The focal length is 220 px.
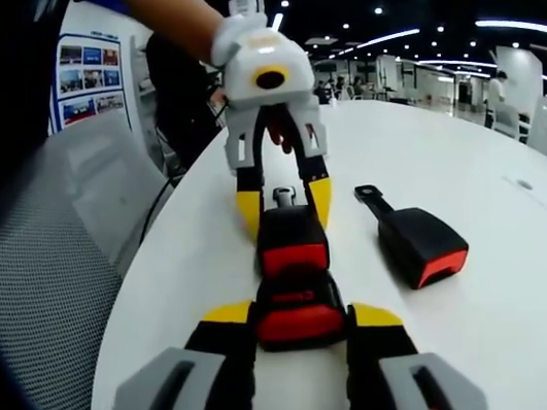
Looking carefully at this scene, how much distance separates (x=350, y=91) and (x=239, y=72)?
18.392ft

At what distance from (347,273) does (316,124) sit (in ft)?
0.446

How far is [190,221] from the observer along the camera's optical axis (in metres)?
0.249

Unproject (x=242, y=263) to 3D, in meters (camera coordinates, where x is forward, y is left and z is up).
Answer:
(0.178, 0.027, -0.049)

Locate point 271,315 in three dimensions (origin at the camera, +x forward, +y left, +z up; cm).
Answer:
(10.1, 0.2, -5.6)

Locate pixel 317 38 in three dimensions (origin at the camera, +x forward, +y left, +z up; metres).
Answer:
(4.554, -1.061, 4.553)

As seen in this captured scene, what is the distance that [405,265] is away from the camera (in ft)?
0.411

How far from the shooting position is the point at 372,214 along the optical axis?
205 mm

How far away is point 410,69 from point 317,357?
22.065 ft

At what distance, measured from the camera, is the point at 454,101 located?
3782mm

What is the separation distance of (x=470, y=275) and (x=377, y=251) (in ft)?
0.280

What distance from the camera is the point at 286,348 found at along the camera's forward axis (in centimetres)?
10.6

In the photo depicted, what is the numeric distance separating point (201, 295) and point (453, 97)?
670.8 cm

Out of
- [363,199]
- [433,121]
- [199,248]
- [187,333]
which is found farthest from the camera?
[433,121]

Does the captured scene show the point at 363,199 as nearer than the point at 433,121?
Yes

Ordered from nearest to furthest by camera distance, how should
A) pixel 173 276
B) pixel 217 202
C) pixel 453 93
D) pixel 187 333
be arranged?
pixel 187 333 → pixel 173 276 → pixel 217 202 → pixel 453 93

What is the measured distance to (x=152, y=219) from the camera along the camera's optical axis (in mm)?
284

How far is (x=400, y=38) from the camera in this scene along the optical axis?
12.502 ft

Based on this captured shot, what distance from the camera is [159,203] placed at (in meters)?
0.318

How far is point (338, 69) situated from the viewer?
515.8 cm

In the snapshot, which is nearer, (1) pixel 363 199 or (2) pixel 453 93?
(1) pixel 363 199

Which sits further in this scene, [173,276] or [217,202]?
[217,202]

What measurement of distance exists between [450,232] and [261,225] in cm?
15.0
